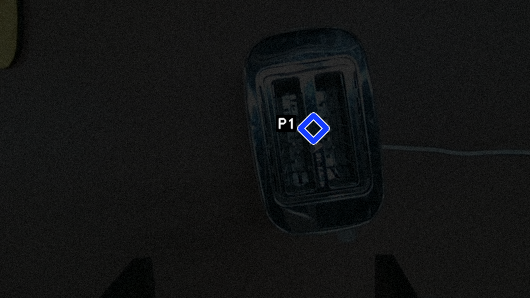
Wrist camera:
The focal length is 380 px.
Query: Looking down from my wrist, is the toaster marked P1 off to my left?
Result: no
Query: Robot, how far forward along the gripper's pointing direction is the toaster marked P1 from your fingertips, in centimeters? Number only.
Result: 28.7
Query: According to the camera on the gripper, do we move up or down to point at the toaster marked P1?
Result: up
